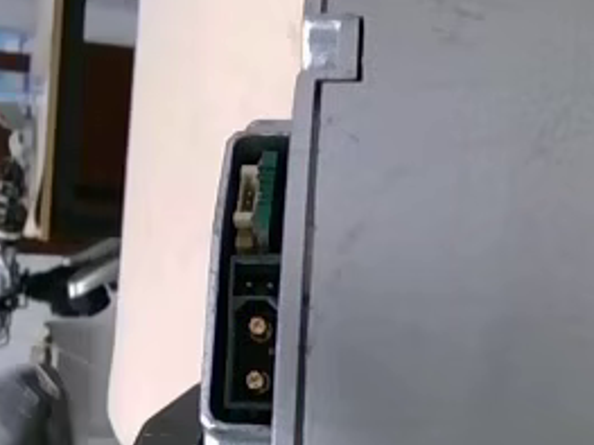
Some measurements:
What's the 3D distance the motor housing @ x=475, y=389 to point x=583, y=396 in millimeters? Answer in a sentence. In the real scene, the motor housing @ x=475, y=389 and point x=583, y=396 are separated by 8 mm, point to point.
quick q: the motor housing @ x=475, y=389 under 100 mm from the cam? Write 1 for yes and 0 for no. 1
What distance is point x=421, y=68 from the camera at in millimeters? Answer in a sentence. Measured from the camera, point x=421, y=68 is 75 mm away.
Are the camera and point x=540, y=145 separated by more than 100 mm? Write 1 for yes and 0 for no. 0
